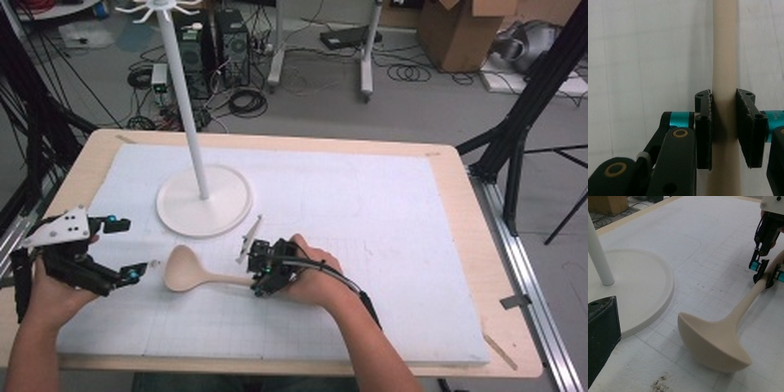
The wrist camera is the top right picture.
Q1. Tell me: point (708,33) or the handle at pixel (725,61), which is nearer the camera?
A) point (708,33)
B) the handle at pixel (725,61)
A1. B) the handle at pixel (725,61)

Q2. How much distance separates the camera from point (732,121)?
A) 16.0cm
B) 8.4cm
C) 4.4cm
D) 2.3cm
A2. B) 8.4cm

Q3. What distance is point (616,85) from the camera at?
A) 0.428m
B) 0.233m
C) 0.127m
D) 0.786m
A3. C) 0.127m

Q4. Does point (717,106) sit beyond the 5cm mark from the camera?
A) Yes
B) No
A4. A) Yes

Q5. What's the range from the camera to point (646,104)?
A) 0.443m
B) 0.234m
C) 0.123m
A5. C) 0.123m

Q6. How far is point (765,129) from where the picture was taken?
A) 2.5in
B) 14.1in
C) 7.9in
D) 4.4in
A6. A) 2.5in

